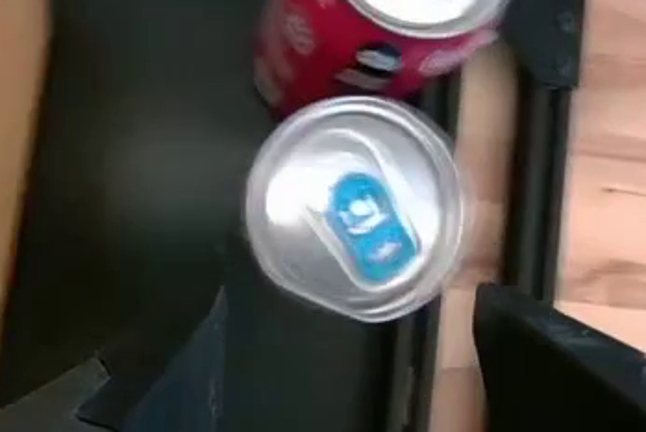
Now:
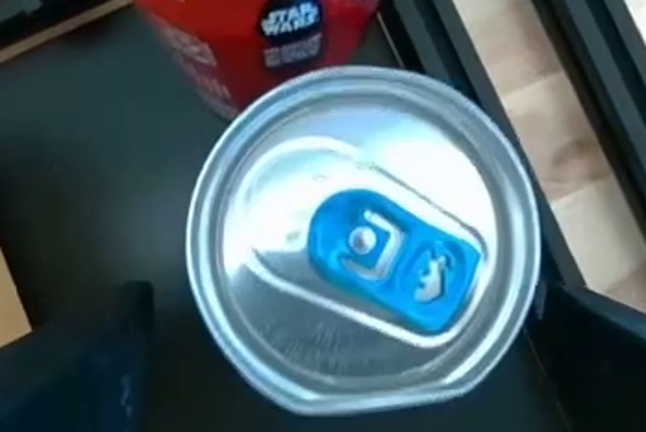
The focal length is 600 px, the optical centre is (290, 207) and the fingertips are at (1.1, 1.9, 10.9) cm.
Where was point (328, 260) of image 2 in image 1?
[333, 208]
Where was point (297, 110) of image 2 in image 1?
[365, 115]
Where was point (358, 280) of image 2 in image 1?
[344, 229]
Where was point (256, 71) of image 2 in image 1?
[328, 76]
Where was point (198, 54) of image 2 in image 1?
[299, 44]
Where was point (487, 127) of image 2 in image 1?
[458, 188]
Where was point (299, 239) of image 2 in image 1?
[326, 187]
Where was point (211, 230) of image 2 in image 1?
[278, 153]
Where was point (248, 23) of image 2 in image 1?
[352, 47]
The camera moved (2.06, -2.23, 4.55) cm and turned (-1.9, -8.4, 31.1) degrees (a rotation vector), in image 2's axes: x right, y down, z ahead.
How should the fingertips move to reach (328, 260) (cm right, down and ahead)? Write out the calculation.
In image 1: (333, 208)
Lens distortion: small
Without the rotation = (333, 208) rotated by (1.9, 8.4, -31.1) degrees = (408, 142)
Disparity in y = 142 - 260 = -118 px
Pixels from centre = 142 - 207 = -65 px
Depth = (focal length · move down - pixels from centre · move ahead) / disparity = (600 · (-2.23) - (-65) · 4.55) / (-118) = (-1338 - (-295.75)) / (-118) = -1042.25 / (-118) = 8.8 cm
Right of the camera = (x - centre x) · depth / focal length = (328 - 290) · 8.8 / 600 = 0.6 cm
Down from the camera = (y - centre y) · depth / focal length = (260 - 207) · 8.8 / 600 = 0.8 cm
Offset = (right, down, depth) - fingertips = (0.6, 0.8, 8.8) - (1.1, 1.9, 10.9) = (-0.5, -1.1, -2.1) cm
Between the fingers? maybe
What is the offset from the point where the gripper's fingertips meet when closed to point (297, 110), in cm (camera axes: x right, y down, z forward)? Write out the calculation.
In image 1: (365, 115)
Lens distortion: small
Without the rotation = (365, 115) rotated by (1.9, 8.4, -31.1) degrees = (387, 43)
Disparity in x = 387 - 297 = 90 px
Pixels from centre = 387 - 290 = 97 px
Depth = (focal length · move right - pixels from centre · move ahead) / disparity = (600 · 2.06 - 97 · 4.55) / 90 = (1236 - 441.35) / 90 = 794.65 / 90 = 8.8 cm
Right of the camera = (x - centre x) · depth / focal length = (297 - 290) · 8.8 / 600 = 0.1 cm
Down from the camera = (y - centre y) · depth / focal length = (110 - 207) · 8.8 / 600 = -1.4 cm
Offset = (right, down, depth) - fingertips = (0.1, -1.4, 8.8) - (1.1, 1.9, 10.9) = (-1.0, -3.3, -2.1) cm
Between the fingers? no
